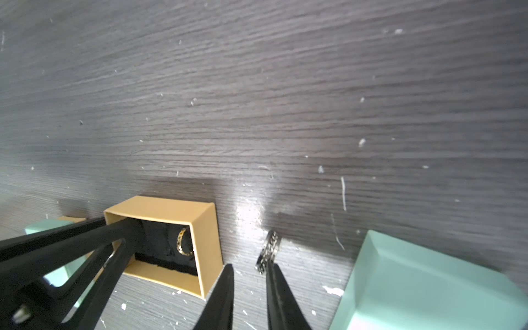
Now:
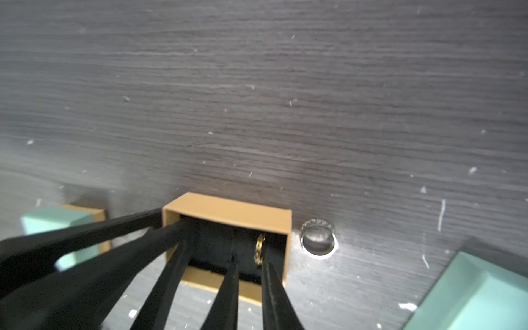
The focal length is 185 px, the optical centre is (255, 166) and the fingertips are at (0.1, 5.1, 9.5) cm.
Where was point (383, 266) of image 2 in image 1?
[303, 251]
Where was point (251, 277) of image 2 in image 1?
[186, 268]
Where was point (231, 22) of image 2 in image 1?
[134, 40]
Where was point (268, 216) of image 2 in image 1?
[183, 210]
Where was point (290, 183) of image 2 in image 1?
[209, 178]
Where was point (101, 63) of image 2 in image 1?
[59, 95]
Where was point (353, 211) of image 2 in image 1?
[265, 199]
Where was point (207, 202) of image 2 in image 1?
[143, 203]
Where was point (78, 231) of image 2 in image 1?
[36, 236]
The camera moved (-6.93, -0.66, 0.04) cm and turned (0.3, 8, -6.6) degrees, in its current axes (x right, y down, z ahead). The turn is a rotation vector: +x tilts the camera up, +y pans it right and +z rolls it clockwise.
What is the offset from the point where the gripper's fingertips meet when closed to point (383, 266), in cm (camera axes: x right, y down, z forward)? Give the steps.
Match in image 1: (303, 251)
Lens distortion: small
With the camera's turn undone = (303, 251) rotated by (-0.3, -8, 6.6) degrees = (267, 254)
Disparity in x = 267 - 383 = -116 px
Pixels from centre = 267 - 255 = 12 px
Depth = (focal length · move right - pixels from centre · move ahead) / disparity = (185 · (-6.93) - 12 · 0.04) / (-116) = (-1282.05 - 0.48) / (-116) = -1282.53 / (-116) = 11.1 cm
Right of the camera ≈ 7.7 cm
Down from the camera ≈ 5.7 cm
From the fingertips = (right, down, depth) - fingertips = (7.7, 5.7, 11.1) - (0.1, 5.1, 9.5) = (7.6, 0.6, 1.6) cm
If I closed now, would that point be between the fingertips? no
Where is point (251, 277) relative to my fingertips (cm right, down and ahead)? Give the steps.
Match in image 1: (186, 268)
Lens distortion: small
With the camera's turn undone = (186, 268) rotated by (-0.3, -8, 6.6) degrees = (142, 266)
Disparity in x = 142 - 251 = -109 px
Pixels from centre = 142 - 255 = -113 px
Depth = (focal length · move right - pixels from centre · move ahead) / disparity = (185 · (-6.93) - (-113) · 0.04) / (-109) = (-1282.05 - (-4.52)) / (-109) = -1277.53 / (-109) = 11.7 cm
Right of the camera ≈ -0.3 cm
Down from the camera ≈ 6.6 cm
From the fingertips = (right, down, depth) - fingertips = (-0.3, 6.6, 11.7) - (0.1, 5.1, 9.5) = (-0.4, 1.5, 2.2) cm
If I closed now, would that point be between the fingertips? no
